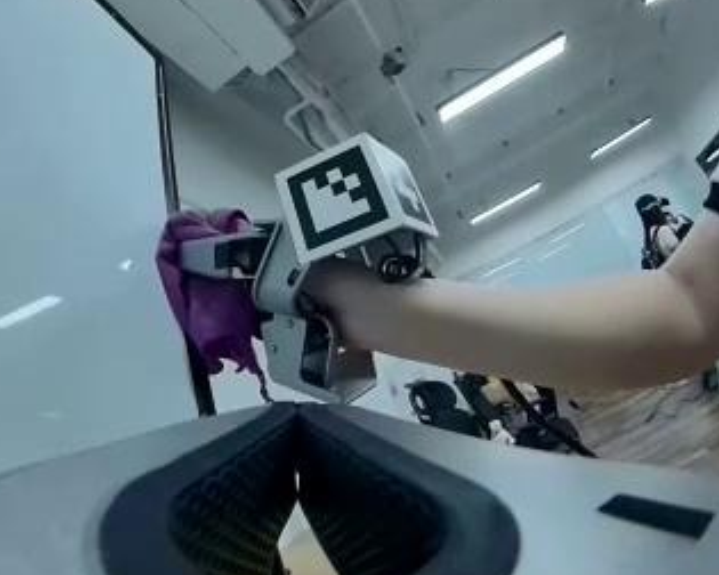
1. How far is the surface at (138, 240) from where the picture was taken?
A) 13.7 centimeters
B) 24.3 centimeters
B
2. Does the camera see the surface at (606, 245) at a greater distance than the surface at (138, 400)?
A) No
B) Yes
B
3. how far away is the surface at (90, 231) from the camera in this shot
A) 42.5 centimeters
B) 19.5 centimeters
B
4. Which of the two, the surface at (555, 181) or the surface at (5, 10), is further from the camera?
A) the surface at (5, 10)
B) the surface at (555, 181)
B
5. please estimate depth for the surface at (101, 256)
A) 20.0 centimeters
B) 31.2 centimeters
A
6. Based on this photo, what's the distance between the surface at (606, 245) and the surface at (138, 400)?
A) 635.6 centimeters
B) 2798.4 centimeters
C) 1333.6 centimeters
A
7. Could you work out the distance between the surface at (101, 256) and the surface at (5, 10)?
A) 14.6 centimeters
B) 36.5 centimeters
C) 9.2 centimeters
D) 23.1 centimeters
D
